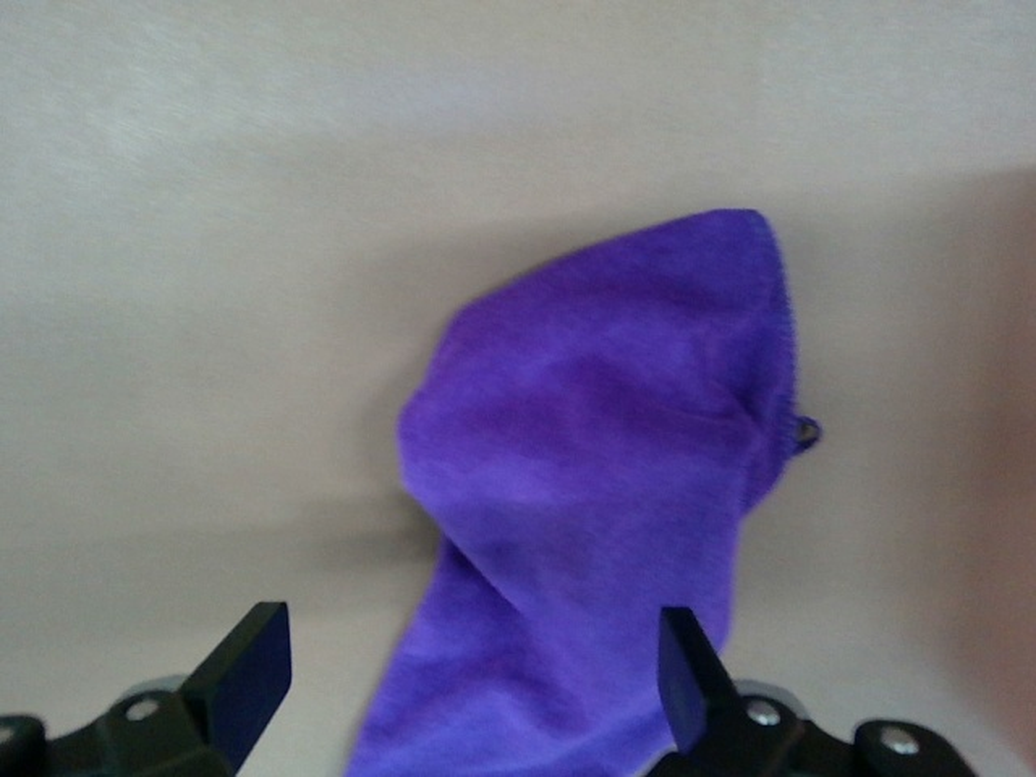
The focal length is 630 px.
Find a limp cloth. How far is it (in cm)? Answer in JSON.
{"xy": [599, 552], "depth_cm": 18.7}
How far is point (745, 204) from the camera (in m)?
0.20
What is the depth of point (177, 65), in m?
0.17
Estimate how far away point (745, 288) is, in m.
0.19
